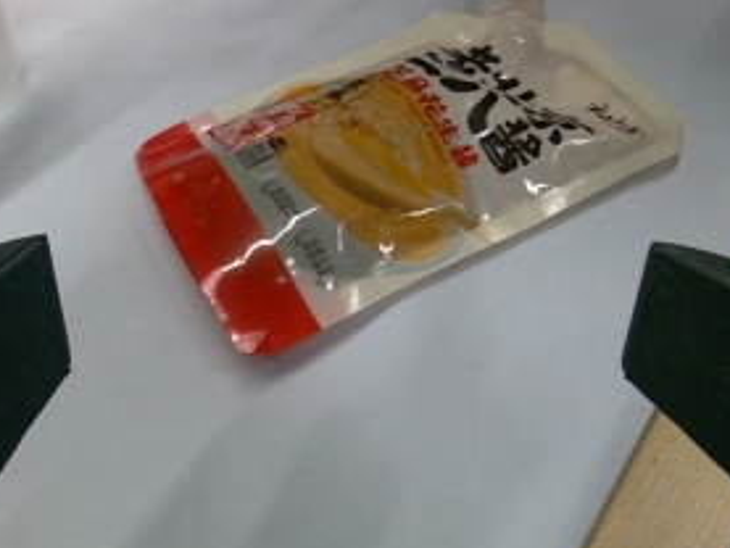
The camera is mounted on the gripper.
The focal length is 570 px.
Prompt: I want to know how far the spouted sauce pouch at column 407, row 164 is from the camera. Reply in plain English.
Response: I'd estimate 169 mm.

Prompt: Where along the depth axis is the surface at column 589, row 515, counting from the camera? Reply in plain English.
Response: Around 137 mm.

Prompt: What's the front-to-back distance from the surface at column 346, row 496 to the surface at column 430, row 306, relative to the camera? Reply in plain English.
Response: The surface at column 430, row 306 is farther by 29 mm.

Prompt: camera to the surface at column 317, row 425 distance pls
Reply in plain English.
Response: 142 mm from the camera.

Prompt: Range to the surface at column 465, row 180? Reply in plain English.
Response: Close to 174 mm.

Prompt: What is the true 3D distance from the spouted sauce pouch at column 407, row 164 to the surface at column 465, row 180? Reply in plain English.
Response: roughly 19 mm

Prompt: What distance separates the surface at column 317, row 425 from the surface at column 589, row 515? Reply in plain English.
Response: About 66 mm apart.

